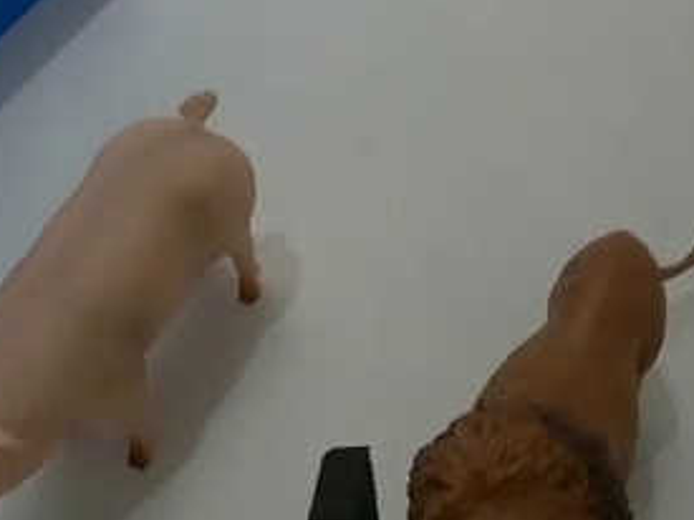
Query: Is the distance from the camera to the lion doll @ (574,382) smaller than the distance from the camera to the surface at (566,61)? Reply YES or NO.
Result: YES
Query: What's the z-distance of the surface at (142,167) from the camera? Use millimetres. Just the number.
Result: 200
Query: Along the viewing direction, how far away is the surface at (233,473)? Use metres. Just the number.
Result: 0.210
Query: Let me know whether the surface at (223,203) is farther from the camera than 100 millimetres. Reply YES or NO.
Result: YES
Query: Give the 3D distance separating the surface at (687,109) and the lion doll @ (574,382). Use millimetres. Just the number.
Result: 131
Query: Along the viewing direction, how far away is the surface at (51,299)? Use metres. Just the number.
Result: 0.185
